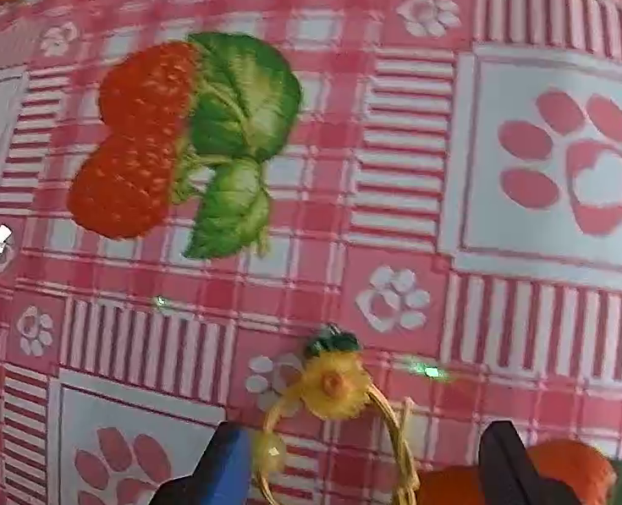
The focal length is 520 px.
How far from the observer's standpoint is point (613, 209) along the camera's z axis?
0.130 metres

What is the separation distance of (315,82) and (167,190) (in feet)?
0.196

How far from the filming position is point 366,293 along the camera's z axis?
145mm

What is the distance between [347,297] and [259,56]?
8.8cm

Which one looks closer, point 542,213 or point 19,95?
point 542,213

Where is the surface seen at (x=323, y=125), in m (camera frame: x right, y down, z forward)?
(0.003, -0.039, 0.159)

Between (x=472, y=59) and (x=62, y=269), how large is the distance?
0.157 m

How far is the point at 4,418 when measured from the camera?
174 mm

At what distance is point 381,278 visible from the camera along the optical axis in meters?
0.145

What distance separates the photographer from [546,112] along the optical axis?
0.141 m

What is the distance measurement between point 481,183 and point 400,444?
77mm

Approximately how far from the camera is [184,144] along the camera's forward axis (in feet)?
0.560

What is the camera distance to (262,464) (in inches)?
5.58

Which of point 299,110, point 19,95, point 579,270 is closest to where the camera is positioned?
point 579,270

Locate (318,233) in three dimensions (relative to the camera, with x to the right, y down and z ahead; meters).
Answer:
(0.002, -0.006, 0.153)

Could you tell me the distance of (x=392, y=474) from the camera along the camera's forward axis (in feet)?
0.439

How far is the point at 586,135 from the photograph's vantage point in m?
0.136

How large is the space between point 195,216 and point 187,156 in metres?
0.022

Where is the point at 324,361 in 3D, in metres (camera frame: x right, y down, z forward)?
(0.003, 0.029, 0.136)

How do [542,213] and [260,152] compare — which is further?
[260,152]

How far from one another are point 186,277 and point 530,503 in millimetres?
119

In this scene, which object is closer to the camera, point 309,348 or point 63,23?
point 309,348

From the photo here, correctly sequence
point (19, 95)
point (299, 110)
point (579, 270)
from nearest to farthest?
point (579, 270), point (299, 110), point (19, 95)
